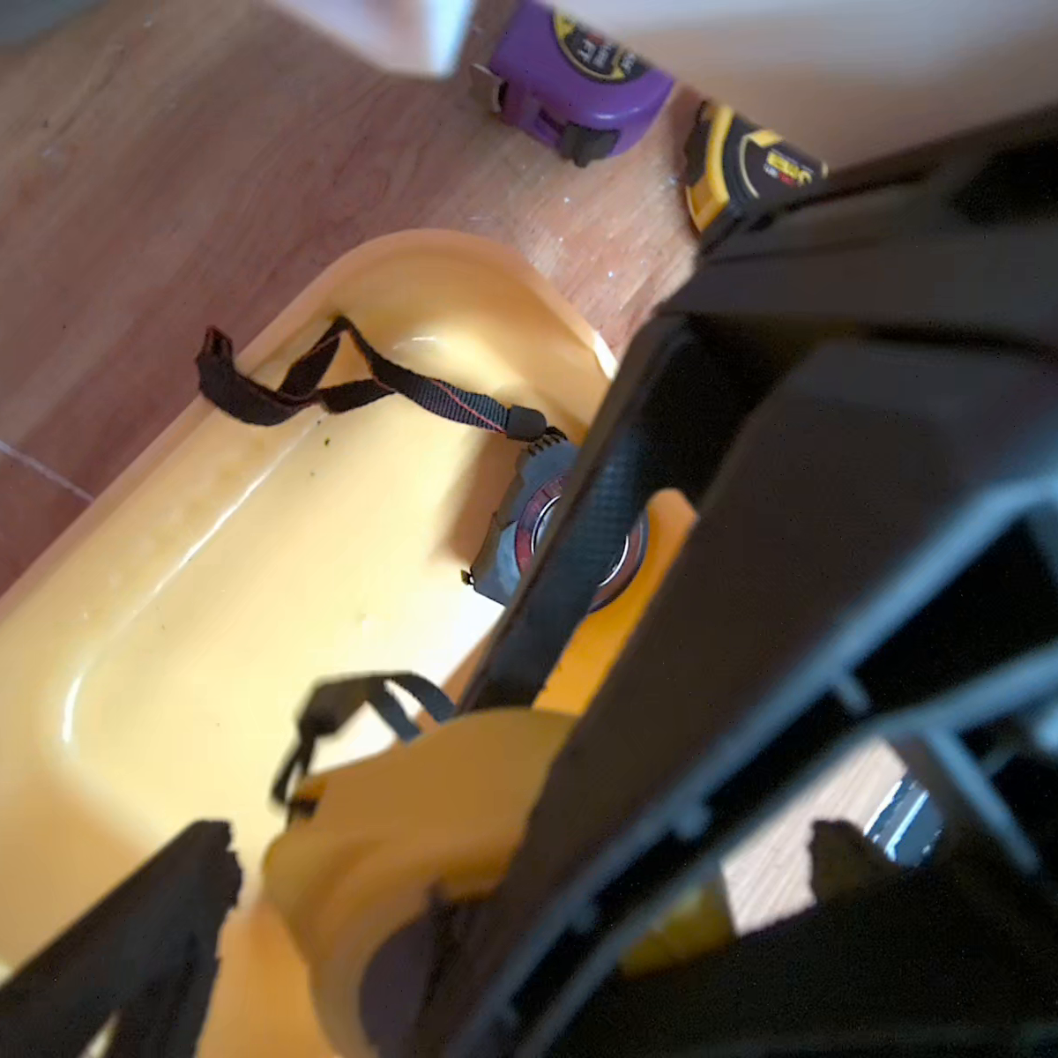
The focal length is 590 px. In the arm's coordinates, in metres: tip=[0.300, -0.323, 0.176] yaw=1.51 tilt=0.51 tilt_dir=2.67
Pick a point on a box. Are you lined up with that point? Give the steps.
Box: at (205, 597)
Where the gripper would land: (428, 642)
Error right in the image ≈ -0.086 m
Error up in the image ≈ 0.021 m
Image right, in the arm's axes = (cos(yaw), sin(yaw)) = (cos(1.51), sin(1.51)) = (0.061, 0.998)
Image up, in the arm's axes = (-sin(yaw), cos(yaw)) = (-0.998, 0.061)
Move = error right × image right + error up × image up = -0.086 × (0.061, 0.998) + 0.021 × (-0.998, 0.061) = (-0.026, -0.085) m
Target = tip + move = (0.300, -0.323) + (-0.026, -0.085) = (0.274, -0.408) m
Distance to move = √((-0.026)² + (-0.085)²) = 0.089 m
Lined up (within 0.02 m)? 0.089 ≥ 0.02, so no
